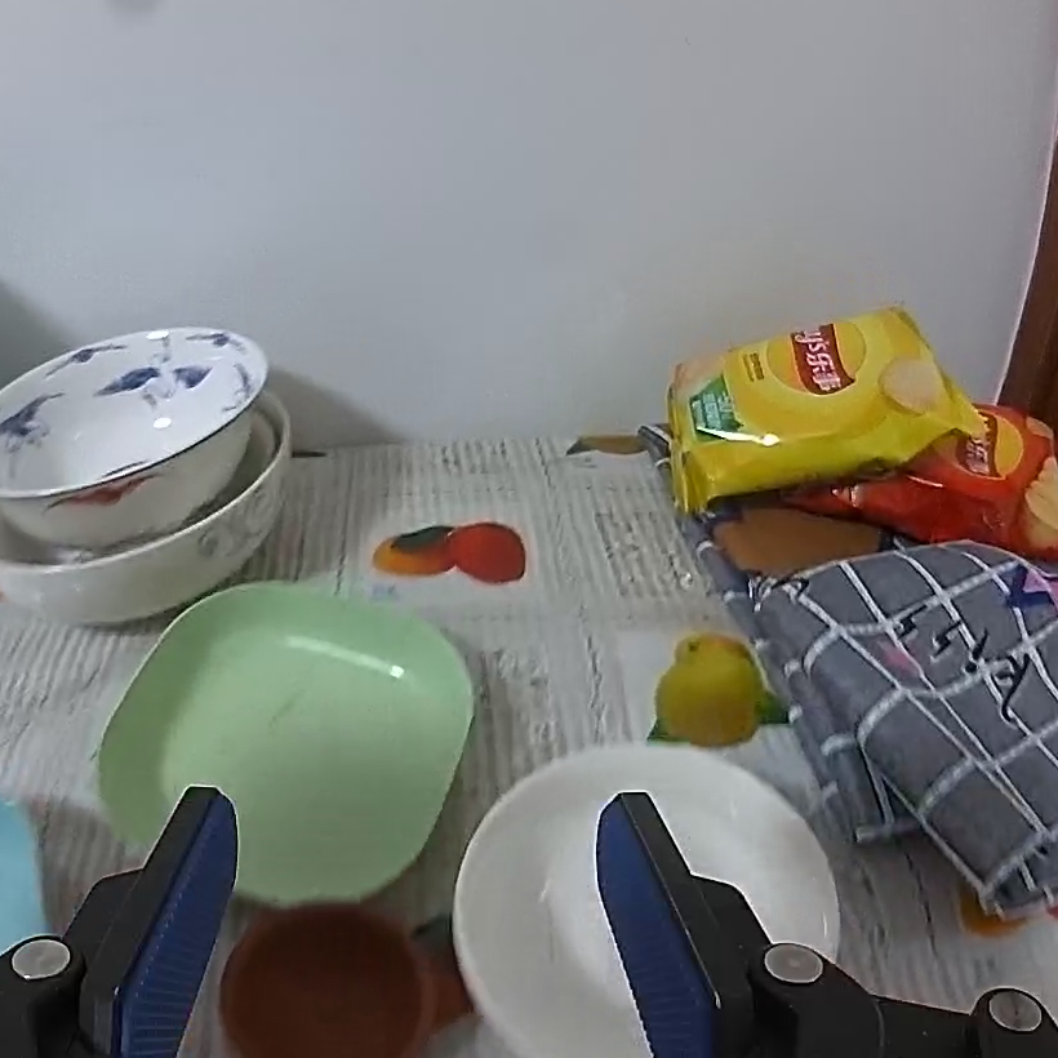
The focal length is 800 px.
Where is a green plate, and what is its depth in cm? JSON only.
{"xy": [311, 706], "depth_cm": 35.7}
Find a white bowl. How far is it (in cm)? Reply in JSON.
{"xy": [168, 572], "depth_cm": 36.0}
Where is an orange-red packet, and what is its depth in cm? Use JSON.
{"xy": [992, 485], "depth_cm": 37.1}
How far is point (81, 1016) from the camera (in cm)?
6.9
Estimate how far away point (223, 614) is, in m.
0.360
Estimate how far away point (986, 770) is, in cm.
24.3
